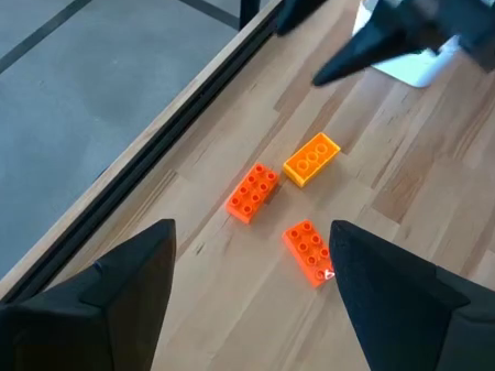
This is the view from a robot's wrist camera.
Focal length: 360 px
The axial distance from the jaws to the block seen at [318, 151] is 30.6cm.
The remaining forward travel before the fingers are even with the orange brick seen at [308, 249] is 22.6cm.
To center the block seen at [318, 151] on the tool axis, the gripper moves 9.6cm to the right and 6.0cm down.
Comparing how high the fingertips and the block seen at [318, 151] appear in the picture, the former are lower.
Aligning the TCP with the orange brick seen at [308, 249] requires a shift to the right.
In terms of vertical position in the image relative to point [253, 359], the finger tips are further up.
